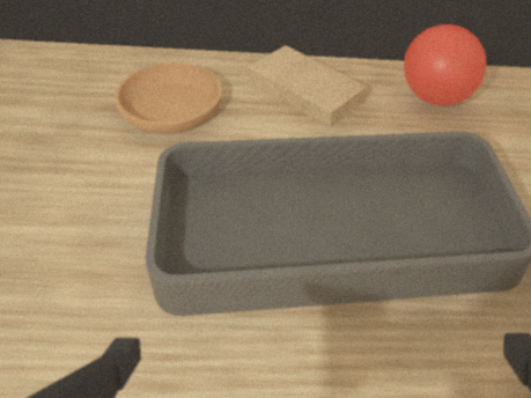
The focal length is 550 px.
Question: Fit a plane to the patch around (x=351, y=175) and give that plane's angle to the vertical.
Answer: 88 degrees.

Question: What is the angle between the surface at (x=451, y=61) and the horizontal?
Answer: 52 degrees.

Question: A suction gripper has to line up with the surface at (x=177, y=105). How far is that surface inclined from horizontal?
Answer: 0 degrees.

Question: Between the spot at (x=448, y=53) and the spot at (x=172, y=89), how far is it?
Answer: 23.9 centimetres.

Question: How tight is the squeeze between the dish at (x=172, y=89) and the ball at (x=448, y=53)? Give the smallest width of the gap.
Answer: 15.8 centimetres.

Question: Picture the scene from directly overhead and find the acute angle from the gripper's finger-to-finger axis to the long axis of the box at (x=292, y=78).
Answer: 40 degrees.

